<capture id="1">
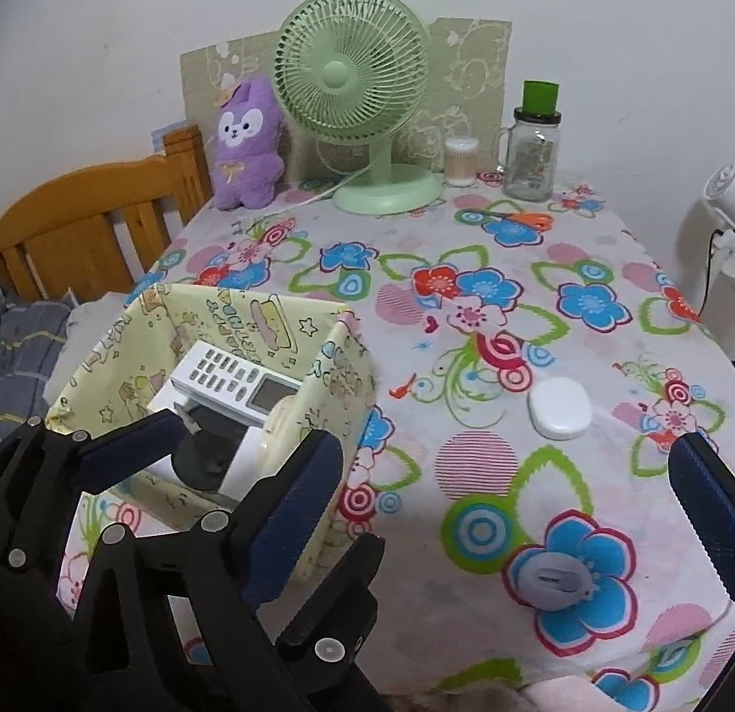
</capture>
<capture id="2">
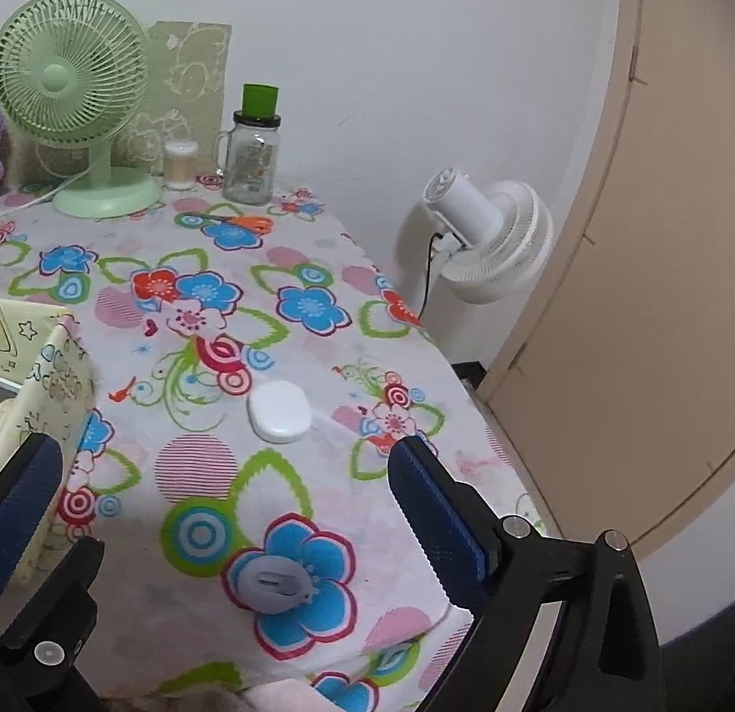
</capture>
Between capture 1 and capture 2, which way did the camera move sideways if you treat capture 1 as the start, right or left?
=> Right
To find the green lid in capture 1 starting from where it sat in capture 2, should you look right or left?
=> Right
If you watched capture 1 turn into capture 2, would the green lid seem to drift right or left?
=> Left
